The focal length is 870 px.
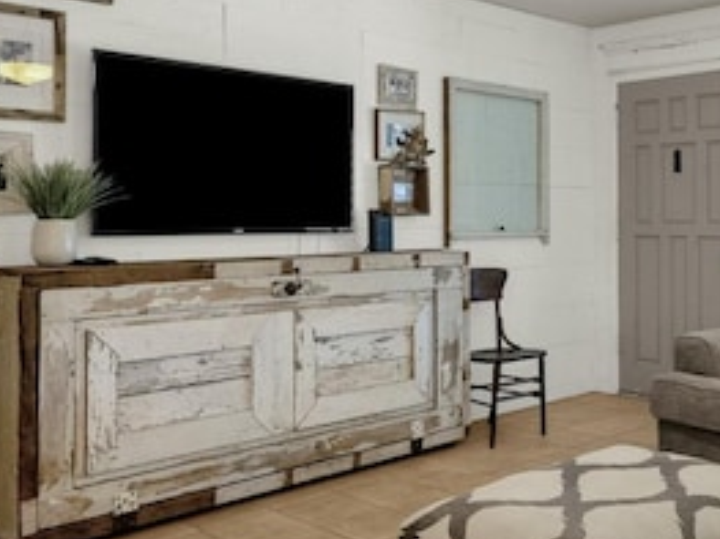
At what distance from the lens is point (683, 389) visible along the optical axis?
11.8 feet

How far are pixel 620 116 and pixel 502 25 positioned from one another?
1.09 m

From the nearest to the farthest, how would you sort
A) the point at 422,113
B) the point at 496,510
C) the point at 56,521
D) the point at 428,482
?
the point at 496,510
the point at 56,521
the point at 428,482
the point at 422,113

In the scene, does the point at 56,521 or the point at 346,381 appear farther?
the point at 346,381

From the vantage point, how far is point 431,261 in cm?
451

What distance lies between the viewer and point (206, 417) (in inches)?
149

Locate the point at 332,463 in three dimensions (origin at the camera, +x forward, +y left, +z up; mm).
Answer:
(4211, 96, -894)

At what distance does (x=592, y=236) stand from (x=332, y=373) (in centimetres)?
255

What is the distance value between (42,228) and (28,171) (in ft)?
0.92

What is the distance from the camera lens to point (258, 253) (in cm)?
436

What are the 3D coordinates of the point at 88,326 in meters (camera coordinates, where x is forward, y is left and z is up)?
(3.49, 0.97, -0.20)

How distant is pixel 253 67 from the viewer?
169 inches

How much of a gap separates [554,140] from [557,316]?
1.18 metres

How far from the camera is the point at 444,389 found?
4593 millimetres

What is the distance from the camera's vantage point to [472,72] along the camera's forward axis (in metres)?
5.16

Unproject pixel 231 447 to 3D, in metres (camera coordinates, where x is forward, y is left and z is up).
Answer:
(3.86, 0.50, -0.73)

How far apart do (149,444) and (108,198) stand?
1.03 meters

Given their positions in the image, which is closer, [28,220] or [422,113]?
[28,220]

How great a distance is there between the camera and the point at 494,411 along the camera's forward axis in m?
4.68

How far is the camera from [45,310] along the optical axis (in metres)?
3.39

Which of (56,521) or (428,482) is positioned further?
(428,482)

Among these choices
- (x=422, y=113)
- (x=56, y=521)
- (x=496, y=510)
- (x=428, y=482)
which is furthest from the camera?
(x=422, y=113)

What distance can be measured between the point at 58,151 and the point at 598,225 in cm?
355
